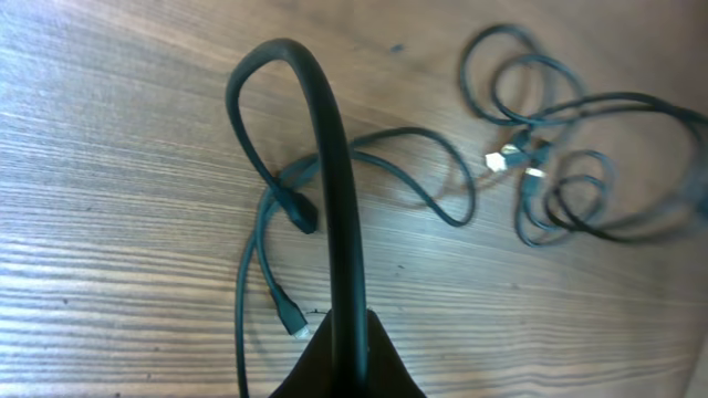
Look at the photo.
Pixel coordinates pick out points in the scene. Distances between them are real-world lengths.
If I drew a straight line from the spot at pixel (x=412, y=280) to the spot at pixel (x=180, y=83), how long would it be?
24.0 centimeters
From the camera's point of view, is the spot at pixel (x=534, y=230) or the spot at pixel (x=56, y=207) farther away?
the spot at pixel (x=534, y=230)
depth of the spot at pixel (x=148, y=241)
22.2 centimeters
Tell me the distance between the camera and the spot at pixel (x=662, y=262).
55.9 centimeters
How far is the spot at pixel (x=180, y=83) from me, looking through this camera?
21.3 centimeters
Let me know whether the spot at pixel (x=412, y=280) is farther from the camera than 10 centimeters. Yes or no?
yes
